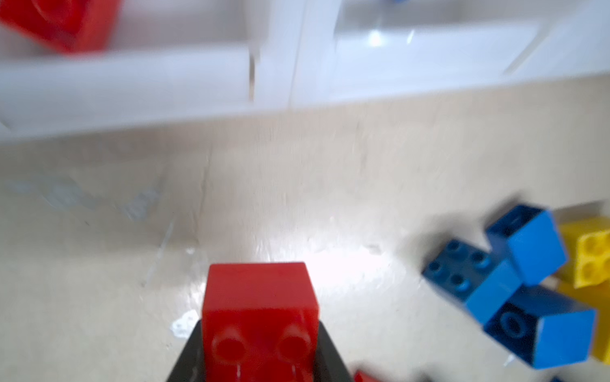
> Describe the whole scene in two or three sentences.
A gripper with dark fingers holds a red toy brick above a pale, scuffed surface. Blue and yellow studded bricks lie in a cluster on the right, and a bit of red shows at the bottom edge. Along the top are white, open containers, with a red brick visible inside at the left.
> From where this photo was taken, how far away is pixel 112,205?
124mm
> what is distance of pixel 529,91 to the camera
185mm
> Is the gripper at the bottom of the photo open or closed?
Closed around a red brick
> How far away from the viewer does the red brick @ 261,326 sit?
67mm
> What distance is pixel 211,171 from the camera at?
136mm
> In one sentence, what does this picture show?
The picture shows a gripper holding a red toy brick over a light surface, with blue and yellow bricks to the right and white containers along the top.
